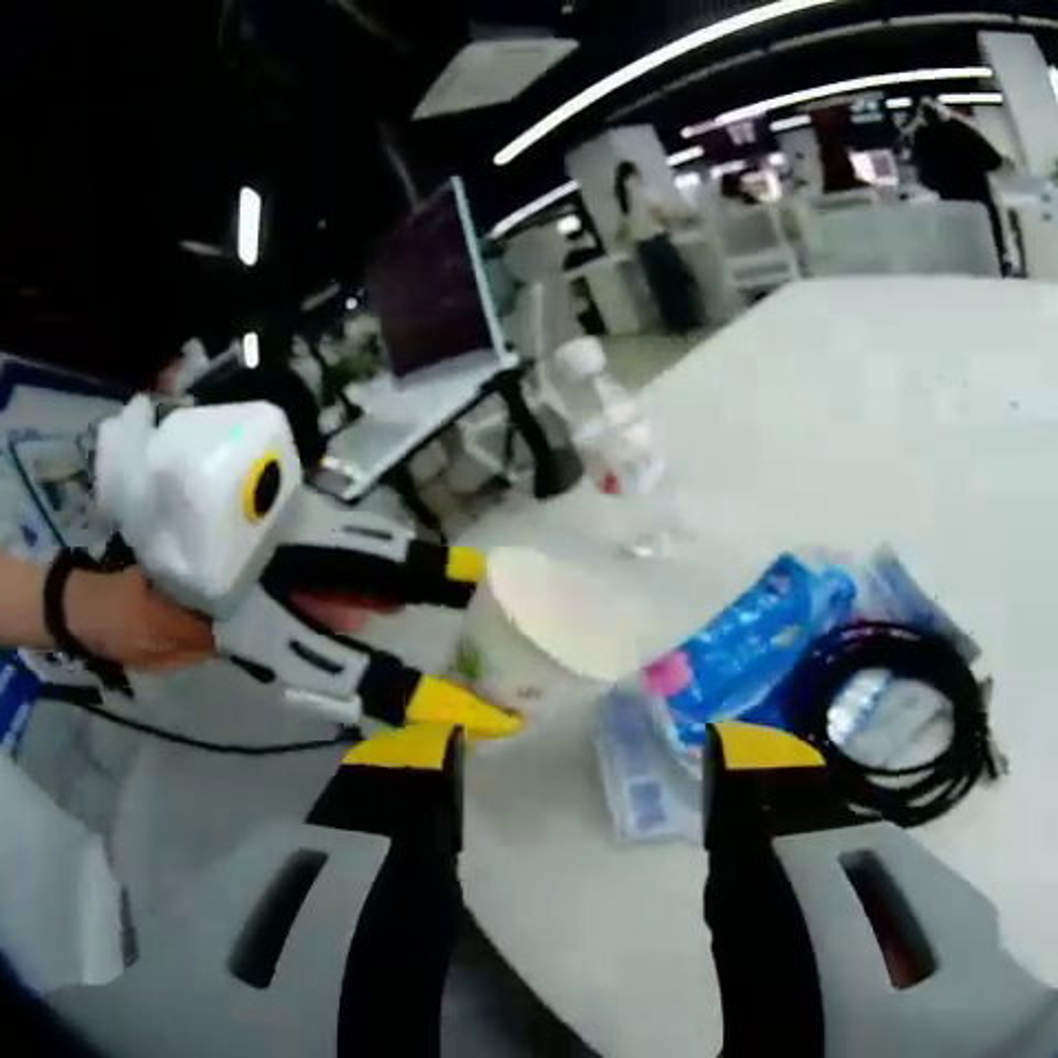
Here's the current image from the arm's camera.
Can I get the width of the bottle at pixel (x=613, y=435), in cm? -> 5.5 cm
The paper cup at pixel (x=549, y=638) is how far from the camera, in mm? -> 171 mm
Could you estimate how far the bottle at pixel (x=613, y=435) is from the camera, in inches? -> 12.5 in
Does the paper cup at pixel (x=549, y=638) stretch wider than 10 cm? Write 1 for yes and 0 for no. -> 0
